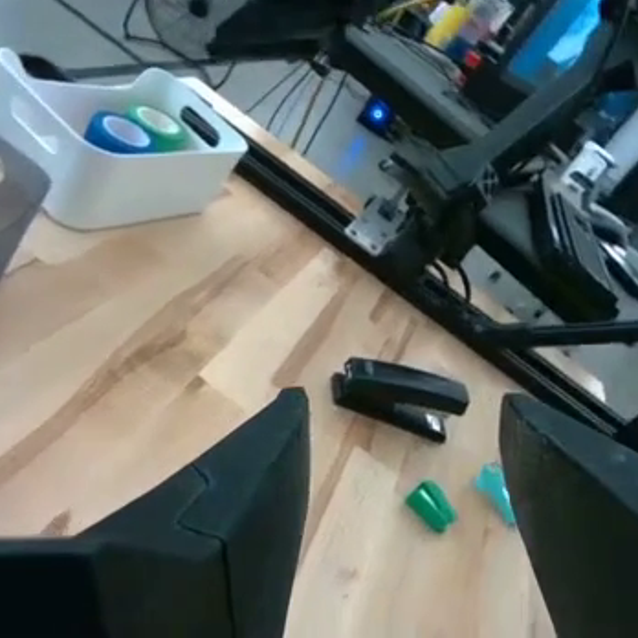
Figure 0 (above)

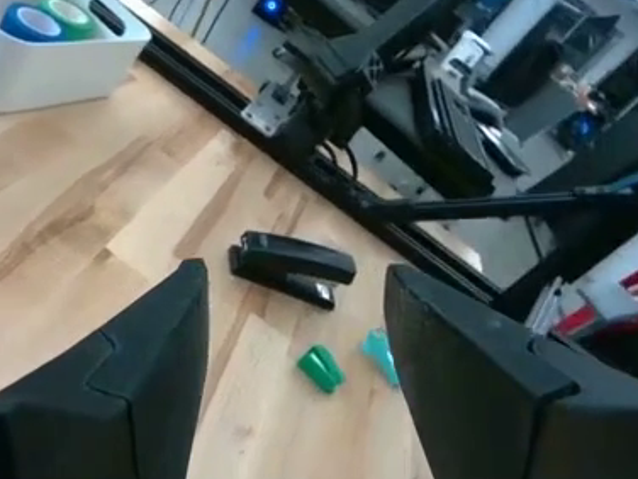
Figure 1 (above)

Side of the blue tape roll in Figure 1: left.
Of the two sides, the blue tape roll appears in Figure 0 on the left.
